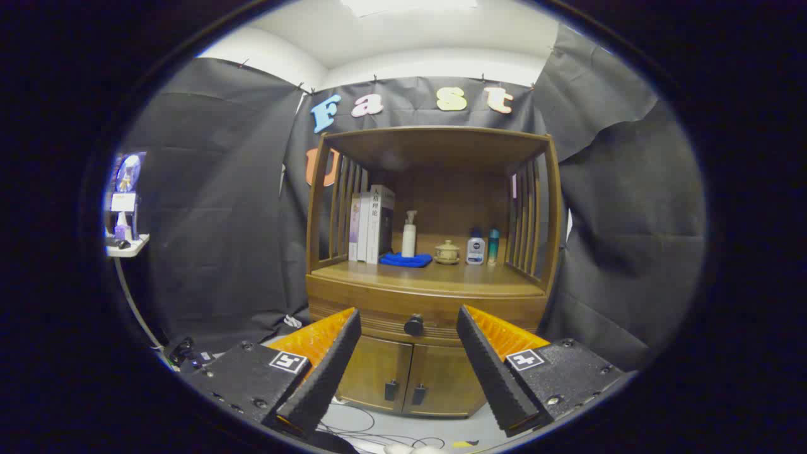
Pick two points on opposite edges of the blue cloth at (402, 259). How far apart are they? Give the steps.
True size ≈ 15.5 cm
Edges: (379, 259), (430, 261)
Size in pixels = √((430 − 379)² + (261 − 259)²) = 51 px
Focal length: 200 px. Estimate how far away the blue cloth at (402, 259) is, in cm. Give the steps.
Depth = focal length × true size ÷ size in pixels = 200 × 15.5 ÷ 51 = 60.8 cm
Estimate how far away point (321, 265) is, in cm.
47.4
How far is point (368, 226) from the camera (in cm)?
59.3
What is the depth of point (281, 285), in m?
1.006
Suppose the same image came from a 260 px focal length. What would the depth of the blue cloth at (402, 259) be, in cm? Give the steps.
Depth = focal length × true size ÷ size in pixels = 260 × 15.5 ÷ 51 = 79.0 cm
